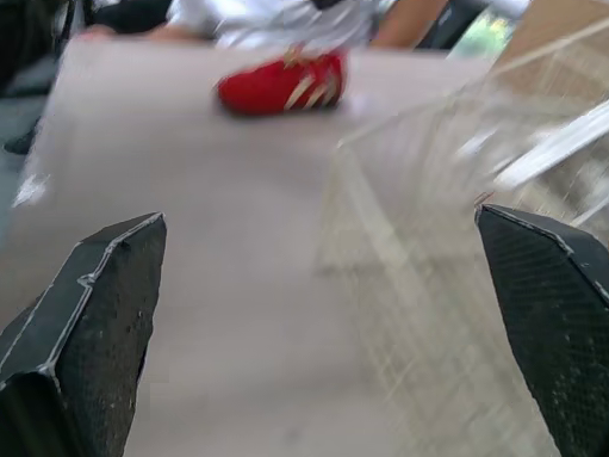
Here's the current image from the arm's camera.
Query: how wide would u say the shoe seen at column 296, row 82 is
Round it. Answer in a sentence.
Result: A gripper closing on the shoe seen at column 296, row 82 needs an opening of about 6 cm.
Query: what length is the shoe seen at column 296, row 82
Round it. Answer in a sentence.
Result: In real life, the shoe seen at column 296, row 82 is about 14 cm long.
